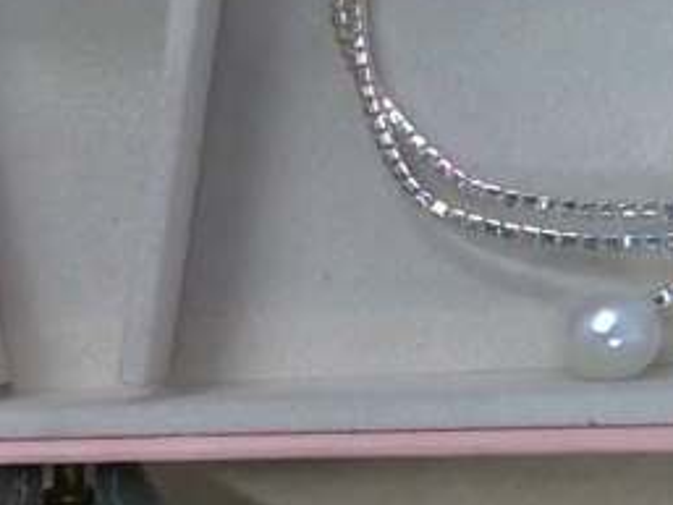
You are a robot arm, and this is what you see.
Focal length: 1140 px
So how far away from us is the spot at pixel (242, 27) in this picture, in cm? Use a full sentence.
Looking through the camera, the spot at pixel (242, 27) is about 15.2 cm away.

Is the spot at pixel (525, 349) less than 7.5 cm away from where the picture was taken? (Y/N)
N.

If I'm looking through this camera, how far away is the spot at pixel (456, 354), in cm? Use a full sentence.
The estimated depth of the spot at pixel (456, 354) from the camera is 14.9 cm.

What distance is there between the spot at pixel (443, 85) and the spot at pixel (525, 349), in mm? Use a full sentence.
A string stretched from the spot at pixel (443, 85) to the spot at pixel (525, 349) would measure 35 mm.

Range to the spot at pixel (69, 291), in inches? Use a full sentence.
From where the picture was taken, the spot at pixel (69, 291) is about 5.9 in away.

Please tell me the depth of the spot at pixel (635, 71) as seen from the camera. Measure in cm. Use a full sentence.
The spot at pixel (635, 71) appears at a camera distance of 15.1 cm.

